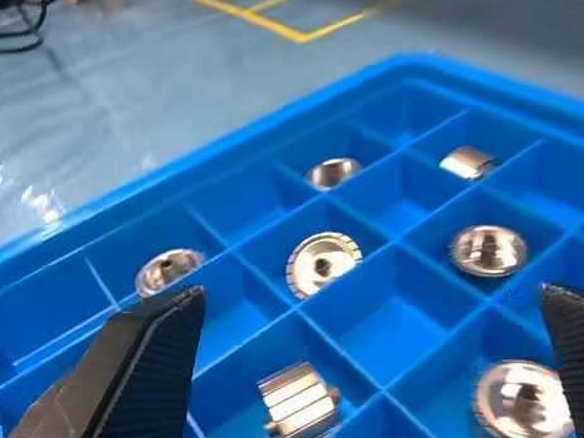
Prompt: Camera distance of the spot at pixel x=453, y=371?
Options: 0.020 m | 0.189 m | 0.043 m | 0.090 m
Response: 0.189 m

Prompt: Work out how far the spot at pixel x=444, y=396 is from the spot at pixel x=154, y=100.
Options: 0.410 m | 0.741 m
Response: 0.410 m

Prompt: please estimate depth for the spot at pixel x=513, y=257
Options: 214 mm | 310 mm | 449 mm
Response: 214 mm

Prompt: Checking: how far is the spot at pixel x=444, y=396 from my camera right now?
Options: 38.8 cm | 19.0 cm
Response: 19.0 cm

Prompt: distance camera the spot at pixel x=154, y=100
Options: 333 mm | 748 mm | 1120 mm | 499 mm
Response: 499 mm

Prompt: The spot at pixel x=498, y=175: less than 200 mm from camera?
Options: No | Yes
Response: No

